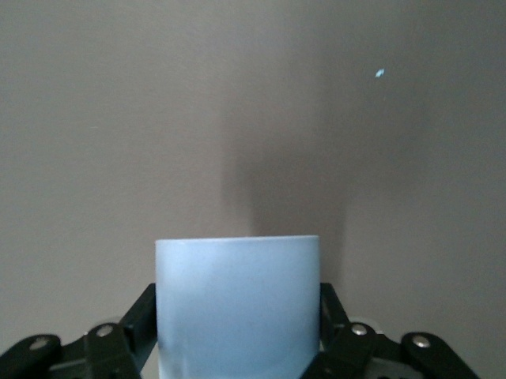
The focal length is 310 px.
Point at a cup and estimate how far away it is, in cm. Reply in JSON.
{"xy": [238, 299], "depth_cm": 11.5}
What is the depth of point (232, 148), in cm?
25.2
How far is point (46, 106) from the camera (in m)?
0.255
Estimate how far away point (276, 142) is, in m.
0.252
